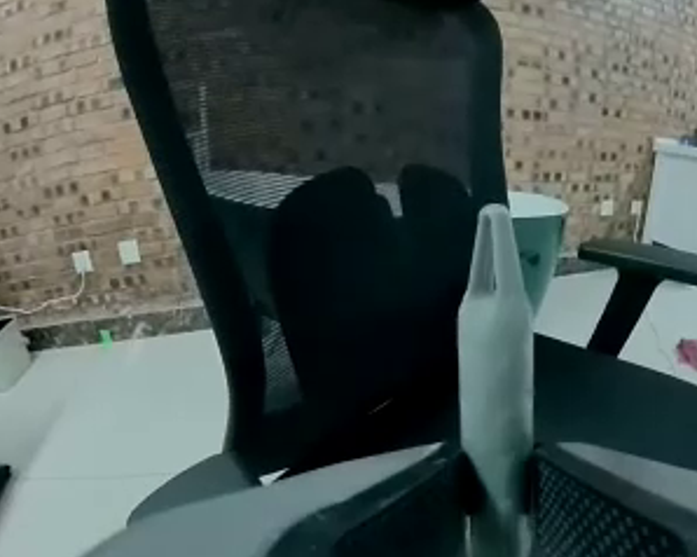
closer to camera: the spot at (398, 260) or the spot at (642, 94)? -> The spot at (398, 260) is nearer.
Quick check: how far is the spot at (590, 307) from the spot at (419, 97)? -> They're about 56 inches apart.
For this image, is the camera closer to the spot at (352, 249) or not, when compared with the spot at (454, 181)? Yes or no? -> Yes.
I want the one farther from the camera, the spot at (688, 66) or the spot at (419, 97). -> I think the spot at (688, 66).
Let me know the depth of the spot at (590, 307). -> The depth is 53 inches.
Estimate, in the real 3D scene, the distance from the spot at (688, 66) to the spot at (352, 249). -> Around 93 inches.
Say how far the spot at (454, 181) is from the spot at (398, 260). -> The distance is about 6 inches.
